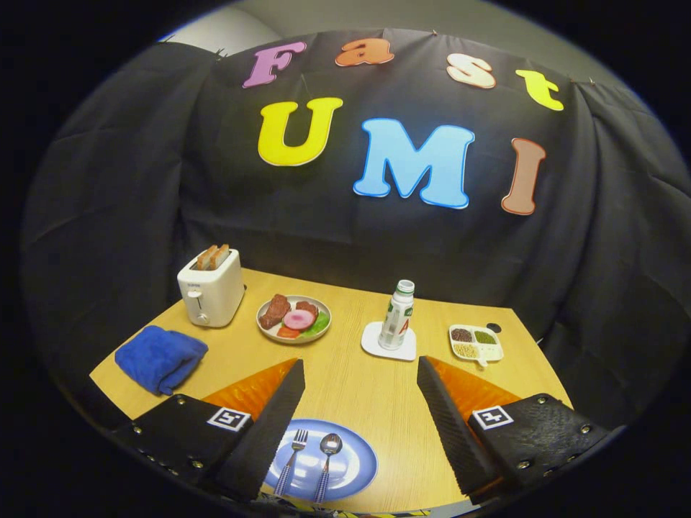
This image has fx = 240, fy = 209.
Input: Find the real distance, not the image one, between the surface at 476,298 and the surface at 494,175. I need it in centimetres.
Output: Estimated: 48 cm.
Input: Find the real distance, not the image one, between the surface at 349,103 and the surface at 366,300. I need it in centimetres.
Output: Estimated: 73 cm.
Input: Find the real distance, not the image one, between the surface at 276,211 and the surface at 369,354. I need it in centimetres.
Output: Estimated: 59 cm.
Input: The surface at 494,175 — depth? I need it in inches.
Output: About 22 in from the camera.
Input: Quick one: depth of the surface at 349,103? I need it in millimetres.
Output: I'd say 577 mm.
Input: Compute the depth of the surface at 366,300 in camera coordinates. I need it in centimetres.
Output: Depth: 75 cm.
